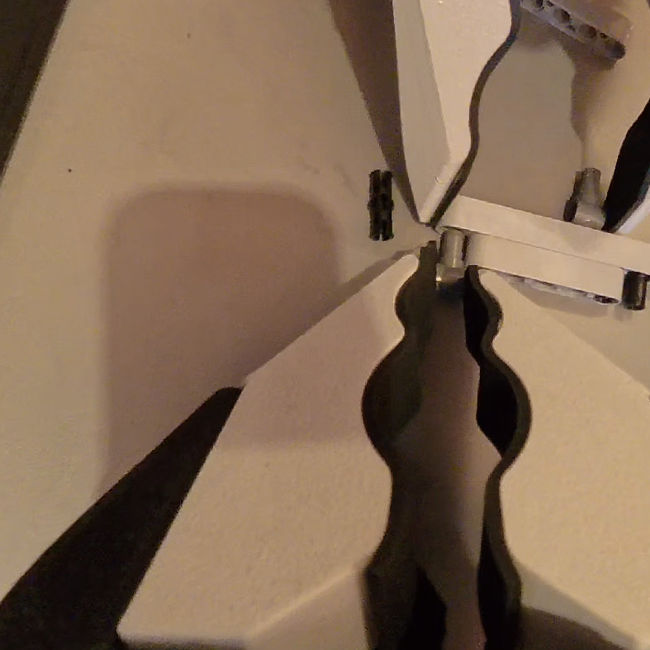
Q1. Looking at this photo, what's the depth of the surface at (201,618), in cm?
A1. Roughly 6.8 cm from the viewpoint.

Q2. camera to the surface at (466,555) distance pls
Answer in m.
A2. About 0.142 m.

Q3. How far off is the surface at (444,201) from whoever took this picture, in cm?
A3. The camera is 14.5 cm from the surface at (444,201).

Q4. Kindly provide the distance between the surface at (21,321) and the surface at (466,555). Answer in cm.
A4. They're about 10.4 cm apart.

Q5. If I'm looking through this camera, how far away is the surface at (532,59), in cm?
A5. Close to 16.5 cm.

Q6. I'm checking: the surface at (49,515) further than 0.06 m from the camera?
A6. Yes

